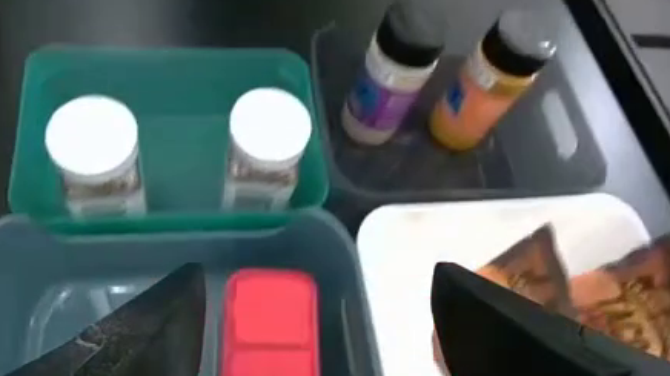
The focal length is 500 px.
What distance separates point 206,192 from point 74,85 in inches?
4.67

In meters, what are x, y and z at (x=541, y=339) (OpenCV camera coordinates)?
(0.029, 0.022, 0.073)

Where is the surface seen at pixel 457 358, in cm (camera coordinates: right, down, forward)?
(2.3, 3.2, 9.6)

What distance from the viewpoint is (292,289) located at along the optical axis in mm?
258

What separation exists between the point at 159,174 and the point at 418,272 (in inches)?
7.75

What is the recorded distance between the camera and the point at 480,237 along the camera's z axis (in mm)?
311

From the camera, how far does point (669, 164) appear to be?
489 millimetres

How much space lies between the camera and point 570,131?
388 millimetres

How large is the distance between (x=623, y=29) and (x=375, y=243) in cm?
42.5

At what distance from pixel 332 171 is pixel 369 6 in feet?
0.830

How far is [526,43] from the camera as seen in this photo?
34.5 cm

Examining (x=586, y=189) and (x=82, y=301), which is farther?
(x=586, y=189)

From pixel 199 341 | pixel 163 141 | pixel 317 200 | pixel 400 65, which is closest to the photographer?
pixel 199 341

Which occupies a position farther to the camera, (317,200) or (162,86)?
(162,86)

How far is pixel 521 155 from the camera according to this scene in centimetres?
43.0

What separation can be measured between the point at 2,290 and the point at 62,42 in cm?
22.7

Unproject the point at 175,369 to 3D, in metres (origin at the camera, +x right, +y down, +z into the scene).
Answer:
(-0.026, 0.030, 0.079)

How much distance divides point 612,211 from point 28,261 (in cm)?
36.3

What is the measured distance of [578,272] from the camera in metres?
0.348

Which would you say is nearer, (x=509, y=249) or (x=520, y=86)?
(x=509, y=249)

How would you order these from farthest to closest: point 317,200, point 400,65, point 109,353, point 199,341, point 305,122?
point 400,65, point 317,200, point 305,122, point 199,341, point 109,353

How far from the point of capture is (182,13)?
436mm

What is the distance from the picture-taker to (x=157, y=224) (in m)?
0.282
